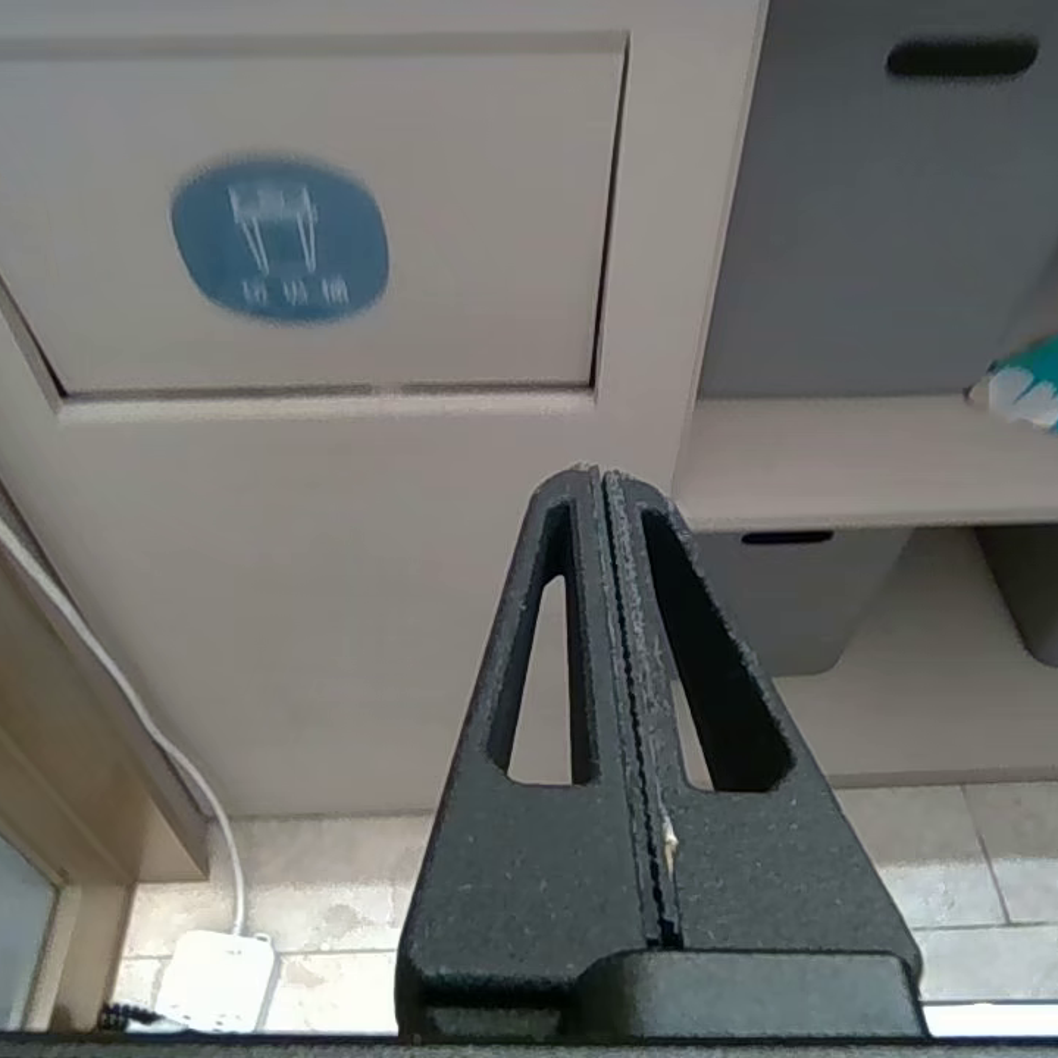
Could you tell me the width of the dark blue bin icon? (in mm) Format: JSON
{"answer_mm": 100}

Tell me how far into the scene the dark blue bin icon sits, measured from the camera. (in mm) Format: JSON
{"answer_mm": 460}

